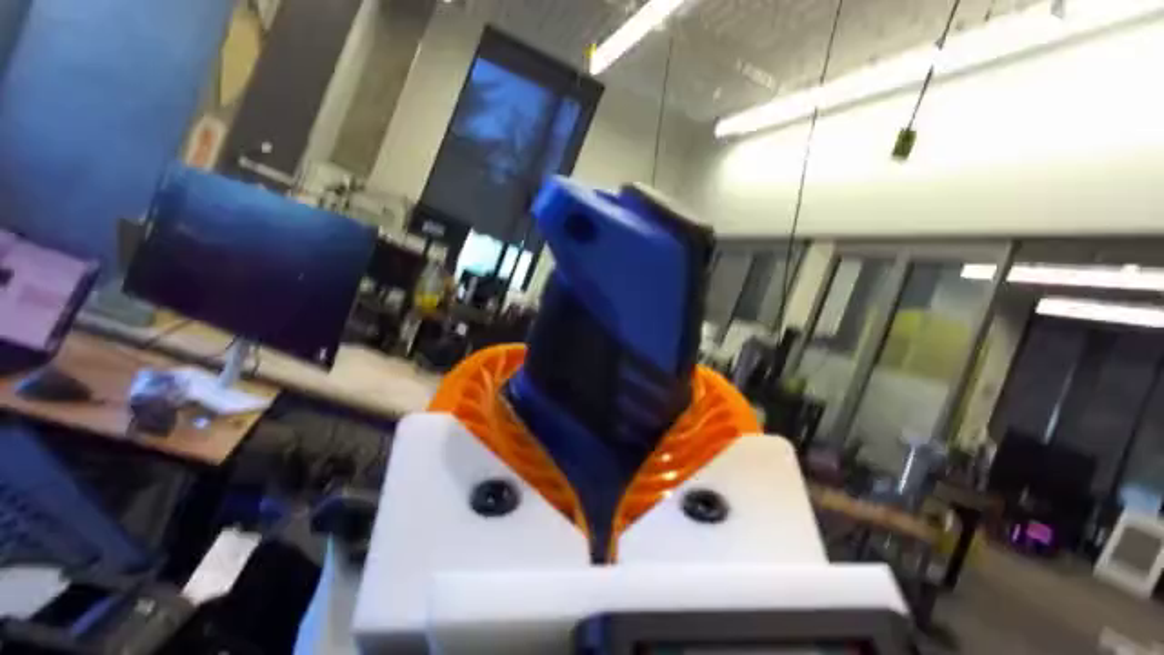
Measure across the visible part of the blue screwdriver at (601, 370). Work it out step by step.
True span ≈ 4.0 cm
Endpoints: (525, 358), (690, 384)
Span in the image = √((690 − 525)² + (384 − 358)²) = 167 px
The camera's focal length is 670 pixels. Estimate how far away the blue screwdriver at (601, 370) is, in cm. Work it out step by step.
Distance = focal length × true span ÷ span in the image = 670 × 4.0 ÷ 167 = 16.0 cm
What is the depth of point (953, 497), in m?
5.371
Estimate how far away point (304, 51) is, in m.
5.474
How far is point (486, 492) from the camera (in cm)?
12.7
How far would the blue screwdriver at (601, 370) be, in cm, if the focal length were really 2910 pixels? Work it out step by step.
Distance = focal length × true span ÷ span in the image = 2910 × 4.0 ÷ 167 = 69.7 cm
